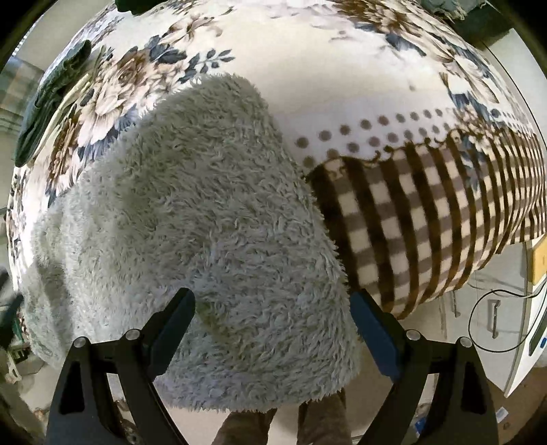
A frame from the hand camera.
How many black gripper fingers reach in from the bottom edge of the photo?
Two
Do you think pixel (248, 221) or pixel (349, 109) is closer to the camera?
That's pixel (248, 221).
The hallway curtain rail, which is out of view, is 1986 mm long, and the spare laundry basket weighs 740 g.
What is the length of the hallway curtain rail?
1986 mm
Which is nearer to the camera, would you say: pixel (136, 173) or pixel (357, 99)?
Closer: pixel (136, 173)
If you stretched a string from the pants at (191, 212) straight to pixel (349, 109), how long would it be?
Around 159 millimetres.
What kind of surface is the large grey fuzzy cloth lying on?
It is lying on a bed-like surface covered by a patterned sheet with flowers, dots and brown checks.
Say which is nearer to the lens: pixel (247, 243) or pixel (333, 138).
Closer: pixel (247, 243)
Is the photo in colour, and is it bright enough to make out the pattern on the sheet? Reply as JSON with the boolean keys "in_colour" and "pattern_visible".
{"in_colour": true, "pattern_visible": true}
